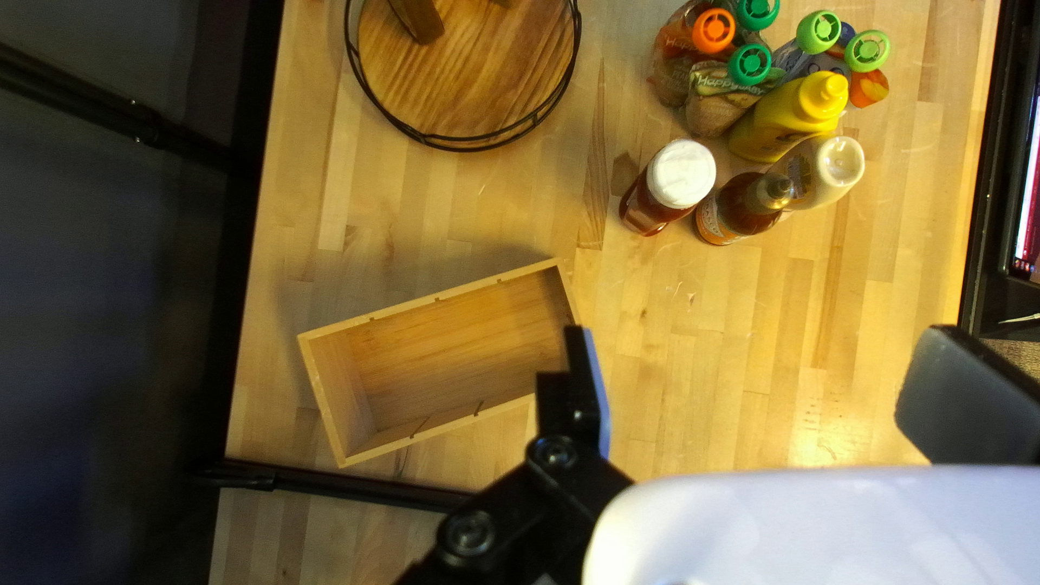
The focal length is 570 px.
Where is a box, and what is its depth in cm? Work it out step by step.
Position in the image: (420, 366)
Opposite edges: (317, 401), (575, 319)
Span in pixels = √((575 − 317)² + (401 − 319)²) = 271 px
True span ≈ 27.1 cm
Depth = focal length × true span ÷ span in pixels = 570 × 27.1 ÷ 271 = 57.0 cm
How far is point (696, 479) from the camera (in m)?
0.080
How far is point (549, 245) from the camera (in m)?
0.619
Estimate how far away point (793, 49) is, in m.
0.484
